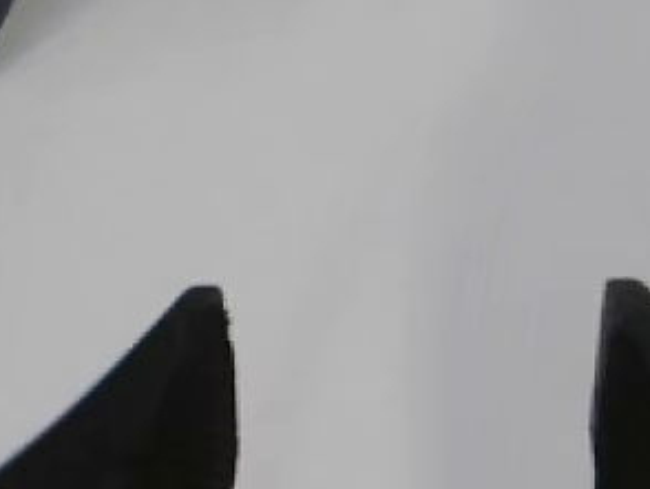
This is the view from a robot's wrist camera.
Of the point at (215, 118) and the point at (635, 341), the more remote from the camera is the point at (215, 118).
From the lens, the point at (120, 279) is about 40 cm away.
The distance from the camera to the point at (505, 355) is 40 cm.
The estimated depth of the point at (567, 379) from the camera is 40 cm.
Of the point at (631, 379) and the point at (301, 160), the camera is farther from the point at (301, 160).
